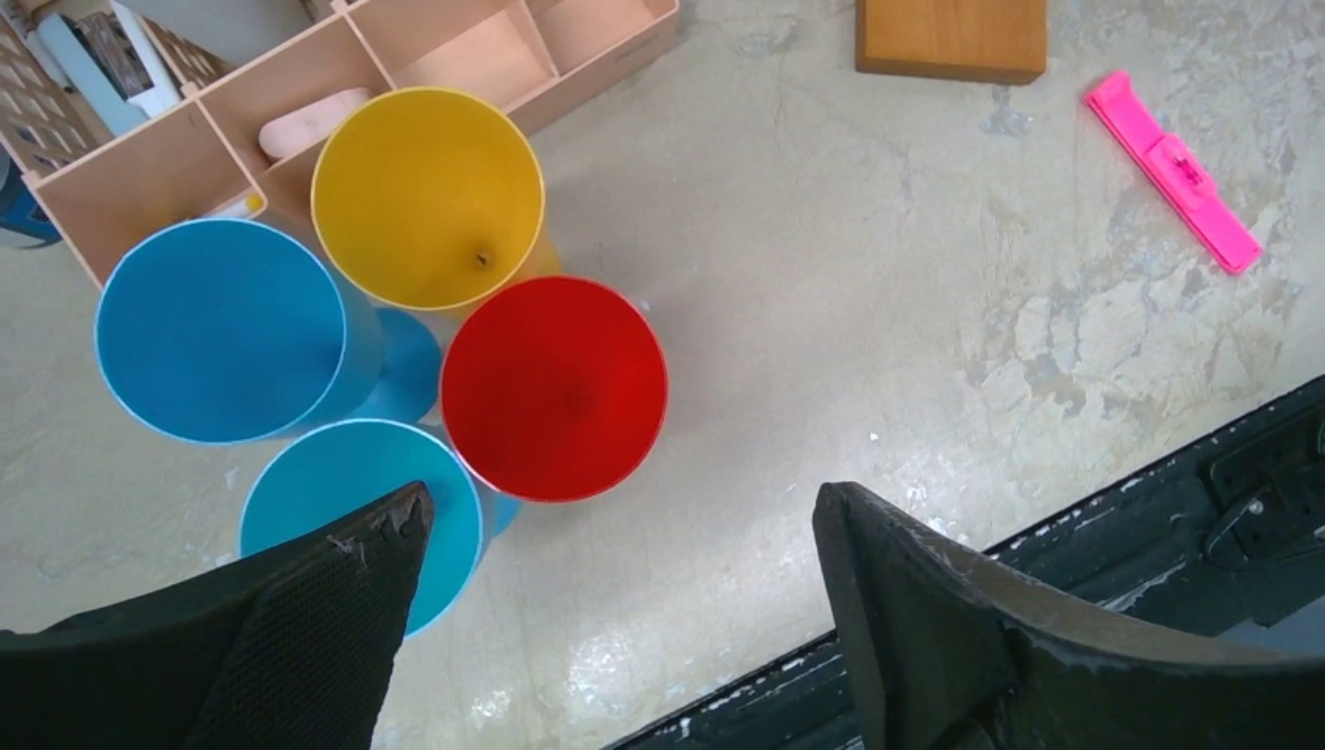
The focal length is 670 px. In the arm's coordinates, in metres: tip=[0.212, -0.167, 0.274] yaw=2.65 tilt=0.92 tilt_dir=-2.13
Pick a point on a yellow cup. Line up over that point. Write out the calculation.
Yellow cup: pixel (430, 196)
Where the gripper would land: (627, 473)
Gap right in the picture ≈ -0.089 m
Gap up in the picture ≈ 0.125 m
Picture right, in the arm's axes = (cos(yaw), sin(yaw)) = (cos(2.65), sin(2.65)) = (-0.882, 0.472)
Picture up, in the arm's axes = (-sin(yaw), cos(yaw)) = (-0.472, -0.882)
Move = gap right × picture right + gap up × picture up = -0.089 × (-0.882, 0.472) + 0.125 × (-0.472, -0.882) = (0.019, -0.152) m
Goal = tip + move = (0.212, -0.167) + (0.019, -0.152) = (0.231, -0.319) m
Distance to move = √(0.019² + (-0.152)²) = 0.153 m
Lined up already (within 0.02 m)? 0.153 ≥ 0.02, so no
